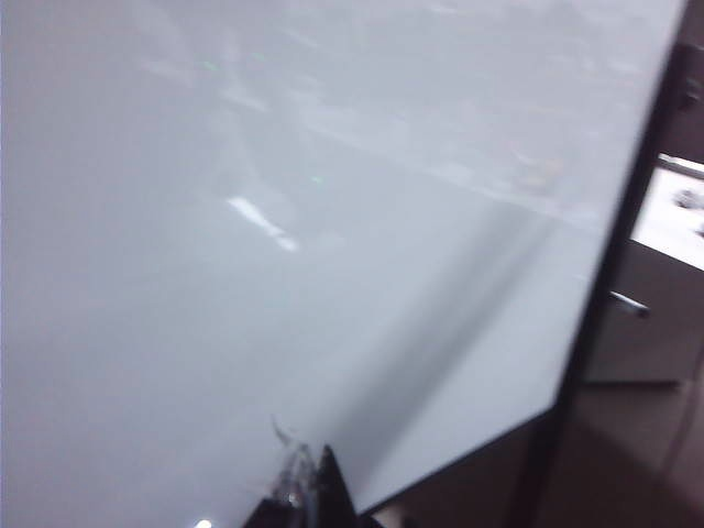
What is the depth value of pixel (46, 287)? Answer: 26.4 centimeters.
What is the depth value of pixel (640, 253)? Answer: 106.0 centimeters.
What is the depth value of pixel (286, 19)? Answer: 27.9 centimeters.
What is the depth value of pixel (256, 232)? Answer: 32.3 centimeters.
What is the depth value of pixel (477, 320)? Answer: 51.2 centimeters.
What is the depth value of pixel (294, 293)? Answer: 36.2 centimeters.
